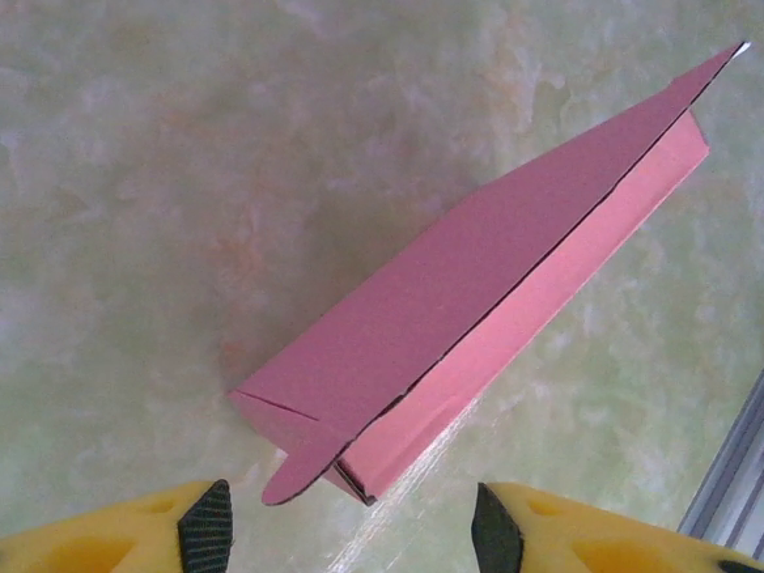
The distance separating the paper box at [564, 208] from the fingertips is 0.12 m.
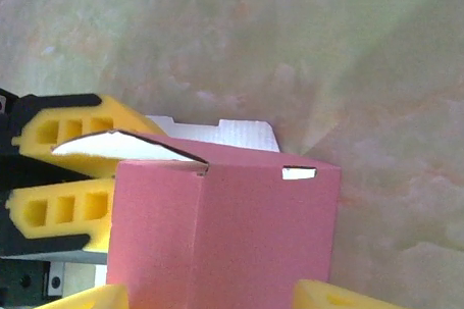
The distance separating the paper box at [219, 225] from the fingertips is 0.02 m.
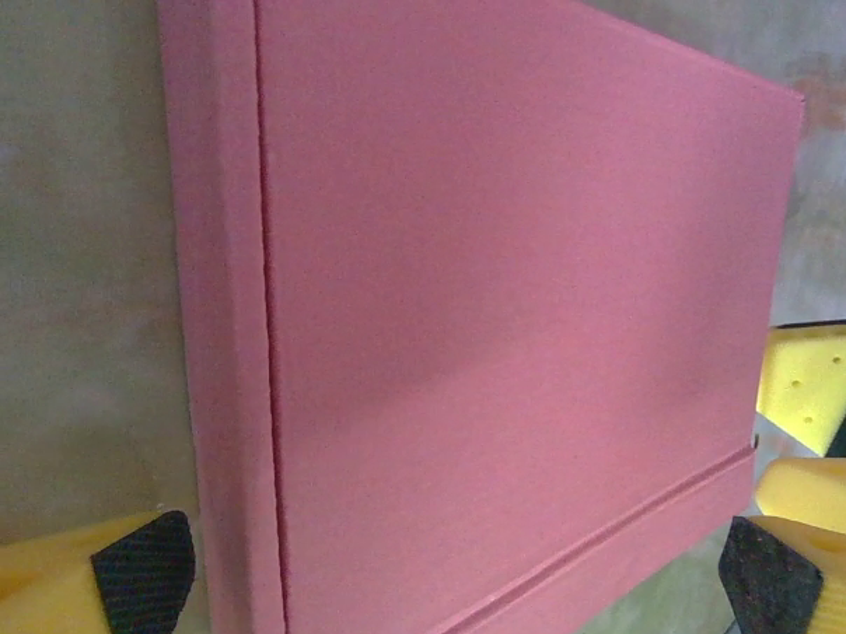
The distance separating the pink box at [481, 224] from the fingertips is 0.05 m.
